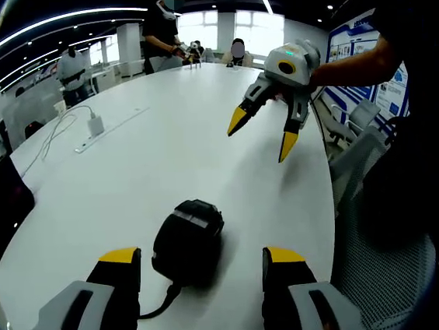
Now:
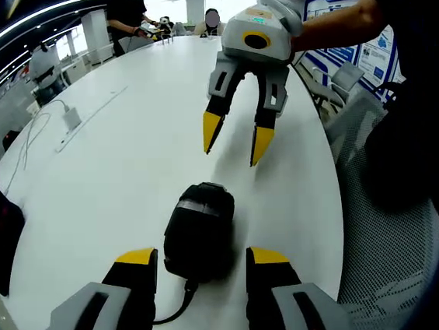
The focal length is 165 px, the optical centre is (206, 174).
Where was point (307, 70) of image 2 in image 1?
[327, 107]
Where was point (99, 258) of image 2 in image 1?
[99, 249]
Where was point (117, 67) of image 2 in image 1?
[146, 84]
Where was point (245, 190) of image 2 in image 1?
[242, 213]
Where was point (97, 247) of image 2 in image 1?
[100, 239]
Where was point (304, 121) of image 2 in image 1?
[311, 154]
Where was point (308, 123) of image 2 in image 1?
[314, 155]
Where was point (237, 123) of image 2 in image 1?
[247, 151]
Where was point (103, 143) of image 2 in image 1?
[123, 153]
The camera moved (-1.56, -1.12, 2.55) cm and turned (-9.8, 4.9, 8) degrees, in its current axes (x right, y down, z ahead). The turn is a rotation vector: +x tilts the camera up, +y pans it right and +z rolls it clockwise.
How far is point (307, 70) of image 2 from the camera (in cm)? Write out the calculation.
Match in image 1: (327, 107)
Lens distortion: too large to triangulate
Depth ≈ 275.1 cm
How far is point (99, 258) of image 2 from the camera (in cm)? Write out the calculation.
Match in image 1: (99, 249)
Lens distortion: too large to triangulate
Depth ≈ 15.8 cm
